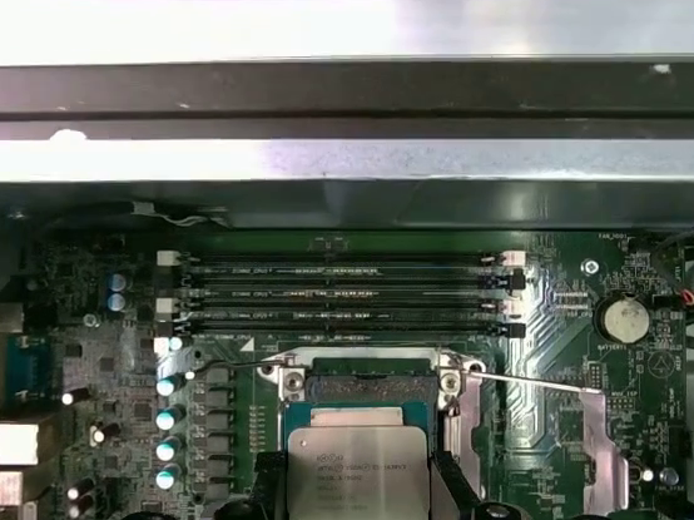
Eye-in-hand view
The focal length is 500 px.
<question>Give me the range from the camera to the surface at column 321, row 60. (Unit: millimeters) No need to be exact. Number only.</question>
<answer>79</answer>
<question>Can you see whether the surface at column 610, row 203 or the cpu near column 356, row 485 is farther from the camera?</question>
<answer>surface at column 610, row 203</answer>
<question>How much farther than the surface at column 613, row 197 is the surface at column 510, row 490 from the camera? (Unit: millimeters) No need to be exact. Number only.</question>
<answer>66</answer>
<question>What's the depth to the surface at column 430, row 75? (Unit: millimeters) No need to be exact. Number only.</question>
<answer>79</answer>
<question>Camera distance of the surface at column 296, row 402? (Unit: millimeters) No need to be exact. Number only.</question>
<answer>152</answer>
<question>distance the surface at column 296, row 402 and the cpu near column 356, row 485
(Unit: millimeters) No need to be exact. Number only.</question>
<answer>30</answer>
<question>Along the viewing direction, how far away is the surface at column 541, row 109? (Unit: millimeters) No need to be exact. Number only.</question>
<answer>79</answer>
<question>How far is the surface at column 510, row 490 to the surface at column 613, row 197? (Unit: millimeters) No need to be exact. Number only.</question>
<answer>141</answer>
